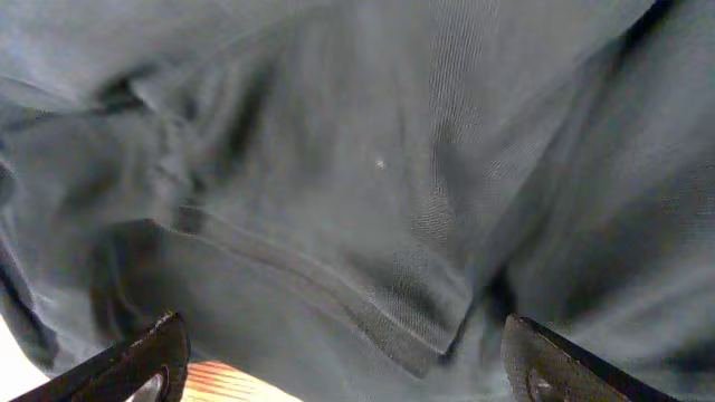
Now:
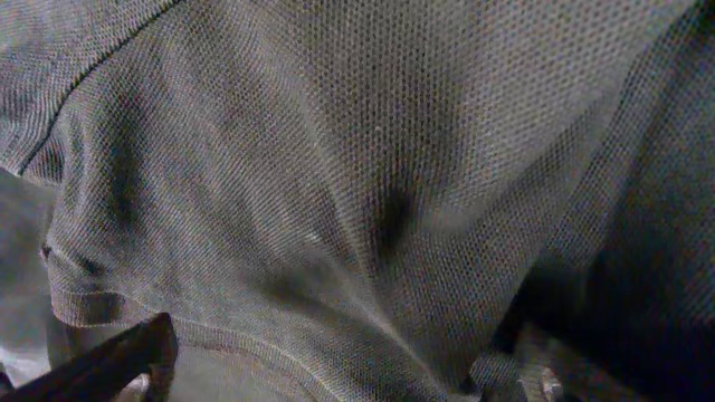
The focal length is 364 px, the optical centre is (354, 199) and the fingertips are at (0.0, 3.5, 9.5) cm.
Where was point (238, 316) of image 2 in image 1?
[298, 235]
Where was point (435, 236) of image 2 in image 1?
[467, 163]
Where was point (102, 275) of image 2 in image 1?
[201, 192]
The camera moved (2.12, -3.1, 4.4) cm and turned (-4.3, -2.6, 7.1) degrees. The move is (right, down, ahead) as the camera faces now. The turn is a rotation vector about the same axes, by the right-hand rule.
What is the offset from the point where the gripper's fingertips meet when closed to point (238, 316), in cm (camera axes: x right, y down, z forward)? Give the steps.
Match in image 1: (298, 235)
Lens distortion: small
With the camera's turn undone = (298, 235) rotated by (4.3, 2.6, -7.1) degrees = (318, 213)
Shift in y = 213 - 316 = -103 px
Pixels from centre = 213 - 199 = 14 px
Depth = (focal length * move down - pixels from centre * move ahead) / shift = (364 * (-3.1) - 14 * 4.4) / (-103) = (-1128.4 - 61.6) / (-103) = -1190 / (-103) = 11.6 cm
Right of the camera = (x - centre x) * depth / focal length = (238 - 354) * 11.6 / 364 = -3.7 cm
Down from the camera = (y - centre y) * depth / focal length = (316 - 199) * 11.6 / 364 = 3.7 cm
Offset = (right, down, depth) - fingertips = (-3.7, 3.7, 11.6) - (0.0, 3.5, 9.5) = (-3.7, 0.2, 2.1) cm
Between the fingers? no
